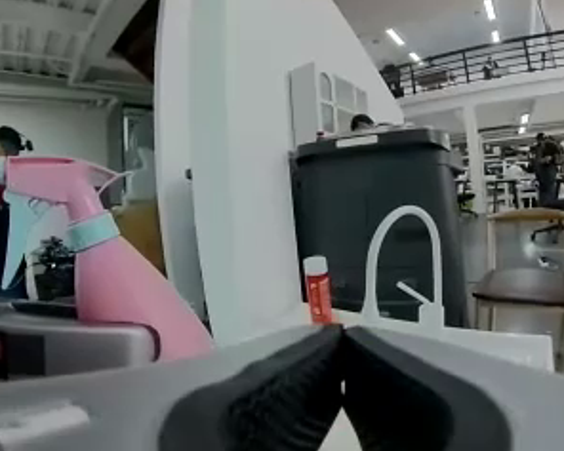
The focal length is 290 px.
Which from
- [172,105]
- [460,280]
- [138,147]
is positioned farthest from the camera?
[138,147]

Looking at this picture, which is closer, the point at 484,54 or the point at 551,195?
the point at 551,195

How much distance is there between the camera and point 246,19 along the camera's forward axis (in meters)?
0.789

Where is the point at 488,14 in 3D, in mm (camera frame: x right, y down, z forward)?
(4135, -4331, 4007)

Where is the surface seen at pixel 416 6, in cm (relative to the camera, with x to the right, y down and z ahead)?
(271.1, -463.8, 461.4)

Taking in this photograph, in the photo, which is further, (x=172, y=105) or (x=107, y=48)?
(x=107, y=48)

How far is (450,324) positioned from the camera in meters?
0.827

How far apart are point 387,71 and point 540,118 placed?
3532 millimetres

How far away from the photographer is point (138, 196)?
2.341m

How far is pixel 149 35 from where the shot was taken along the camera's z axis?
232.8 centimetres

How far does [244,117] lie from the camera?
0.814 metres

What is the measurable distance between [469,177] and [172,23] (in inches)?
197.86

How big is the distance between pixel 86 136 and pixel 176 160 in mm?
2735

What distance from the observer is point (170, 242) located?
165.2cm

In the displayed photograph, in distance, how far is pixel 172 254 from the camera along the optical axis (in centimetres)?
166.1

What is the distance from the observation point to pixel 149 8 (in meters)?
1.974

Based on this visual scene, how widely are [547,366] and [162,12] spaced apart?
7.681 feet

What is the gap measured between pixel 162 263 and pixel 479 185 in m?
5.012

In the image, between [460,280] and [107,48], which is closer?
[460,280]

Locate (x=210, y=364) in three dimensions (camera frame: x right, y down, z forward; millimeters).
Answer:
(-22, 41, 84)

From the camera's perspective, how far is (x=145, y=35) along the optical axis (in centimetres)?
232.4

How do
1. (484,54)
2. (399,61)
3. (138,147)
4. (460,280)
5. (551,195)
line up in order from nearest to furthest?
(460,280) < (138,147) < (551,195) < (484,54) < (399,61)

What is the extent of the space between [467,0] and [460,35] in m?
0.788
